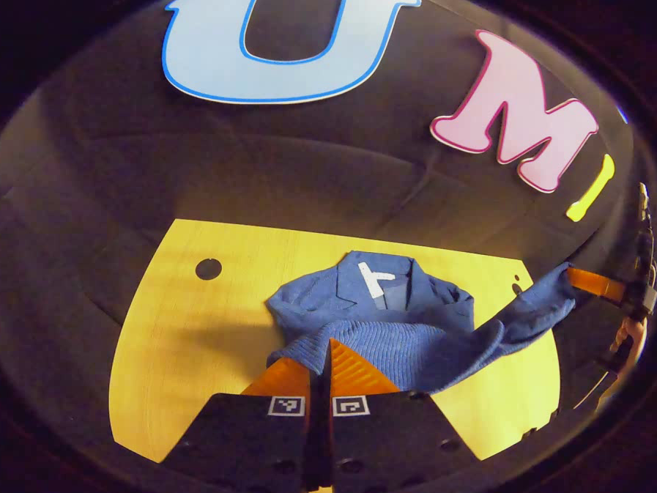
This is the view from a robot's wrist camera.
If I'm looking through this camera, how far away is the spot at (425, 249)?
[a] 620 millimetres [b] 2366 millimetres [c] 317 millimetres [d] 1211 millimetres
a
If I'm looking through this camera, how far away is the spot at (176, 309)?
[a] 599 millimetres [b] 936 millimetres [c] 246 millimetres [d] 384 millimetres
d
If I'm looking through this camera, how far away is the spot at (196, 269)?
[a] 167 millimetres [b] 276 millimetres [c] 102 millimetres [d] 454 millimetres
d
